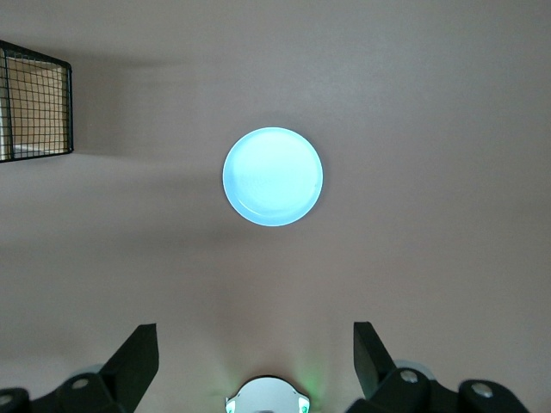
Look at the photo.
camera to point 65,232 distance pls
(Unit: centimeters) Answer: 65.6 cm
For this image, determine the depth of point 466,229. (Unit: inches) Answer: 26.0 in
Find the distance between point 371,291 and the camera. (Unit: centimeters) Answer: 69.2 cm
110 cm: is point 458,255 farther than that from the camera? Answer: no
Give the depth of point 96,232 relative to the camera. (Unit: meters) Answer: 0.657 m
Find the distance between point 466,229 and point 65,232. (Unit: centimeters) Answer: 79.9 cm
